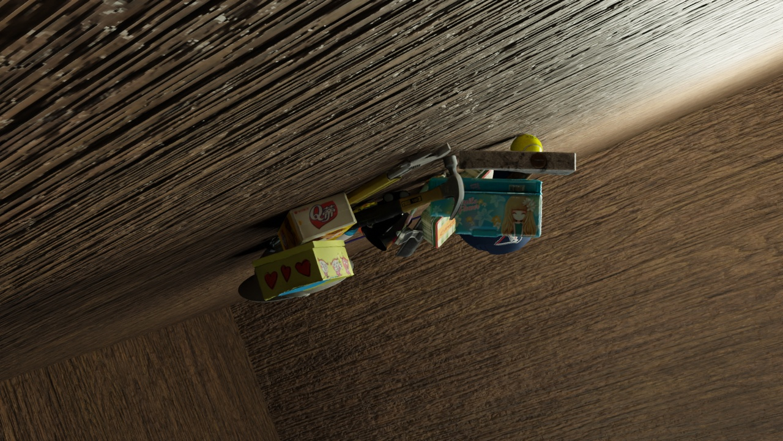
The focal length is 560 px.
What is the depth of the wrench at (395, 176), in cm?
99.4
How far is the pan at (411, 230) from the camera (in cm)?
135.7
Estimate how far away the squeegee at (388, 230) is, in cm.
149.9
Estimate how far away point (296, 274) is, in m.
1.235
